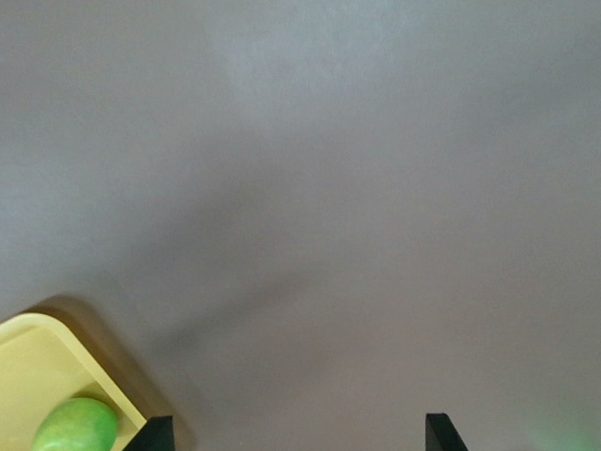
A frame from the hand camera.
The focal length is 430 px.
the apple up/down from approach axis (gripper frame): down by 15.0cm
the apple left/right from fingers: left by 25.0cm
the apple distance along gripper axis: 26.3cm
